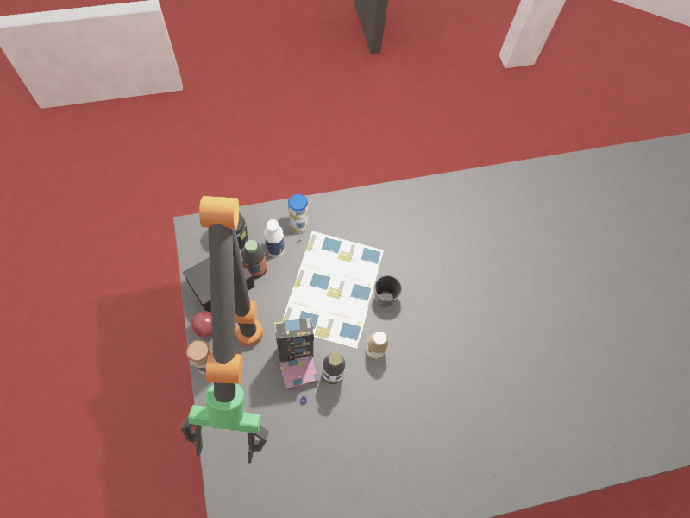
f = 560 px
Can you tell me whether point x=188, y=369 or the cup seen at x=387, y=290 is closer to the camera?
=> The cup seen at x=387, y=290 is closer.
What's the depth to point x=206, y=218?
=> Estimated at 0.93 m.
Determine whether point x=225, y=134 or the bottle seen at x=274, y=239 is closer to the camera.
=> The bottle seen at x=274, y=239 is nearer.
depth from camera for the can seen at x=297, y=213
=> Around 1.48 m.
